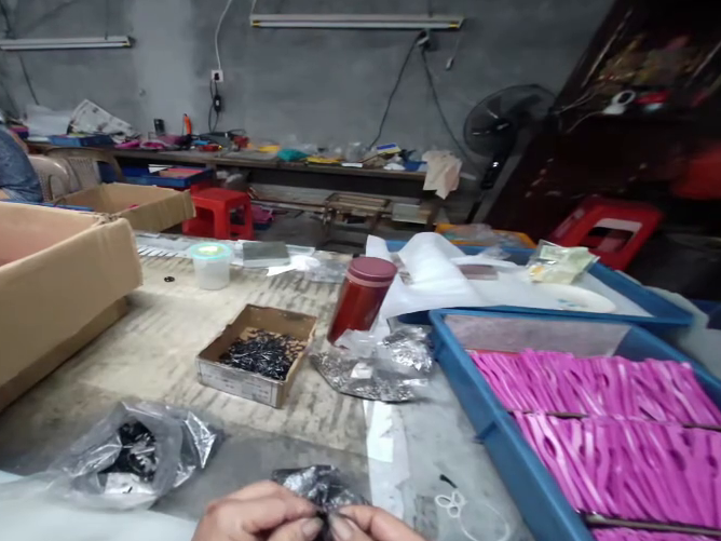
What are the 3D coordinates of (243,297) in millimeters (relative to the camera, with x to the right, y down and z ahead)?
(-225, 68, 619)

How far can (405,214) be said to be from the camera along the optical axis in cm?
285.6

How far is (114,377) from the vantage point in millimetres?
376

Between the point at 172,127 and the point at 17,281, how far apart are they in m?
3.36

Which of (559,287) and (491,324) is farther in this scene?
(559,287)

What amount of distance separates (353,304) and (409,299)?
13.6cm

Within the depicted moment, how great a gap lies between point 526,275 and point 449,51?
2283 millimetres

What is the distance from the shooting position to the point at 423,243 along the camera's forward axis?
0.80 meters

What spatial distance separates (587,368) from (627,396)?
52 mm

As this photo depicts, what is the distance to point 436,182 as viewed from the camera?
2340mm

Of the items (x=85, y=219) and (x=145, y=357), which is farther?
(x=145, y=357)

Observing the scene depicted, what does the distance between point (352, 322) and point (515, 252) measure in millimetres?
523

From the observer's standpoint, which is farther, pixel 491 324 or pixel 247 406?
pixel 491 324

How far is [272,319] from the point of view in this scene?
0.52 metres

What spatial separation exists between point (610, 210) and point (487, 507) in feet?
8.29

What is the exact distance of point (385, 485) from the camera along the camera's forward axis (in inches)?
13.61

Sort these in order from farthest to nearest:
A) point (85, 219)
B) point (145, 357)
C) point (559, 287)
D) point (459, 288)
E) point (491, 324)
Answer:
point (559, 287) > point (459, 288) > point (491, 324) > point (145, 357) > point (85, 219)

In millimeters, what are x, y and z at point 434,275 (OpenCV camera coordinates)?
(130, 13, 716)

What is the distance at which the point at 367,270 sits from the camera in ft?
1.46

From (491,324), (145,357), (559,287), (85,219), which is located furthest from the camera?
(559,287)

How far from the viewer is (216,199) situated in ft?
6.23

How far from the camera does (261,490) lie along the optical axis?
0.761 feet

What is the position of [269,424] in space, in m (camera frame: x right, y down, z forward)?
(-0.104, 0.242, 0.373)
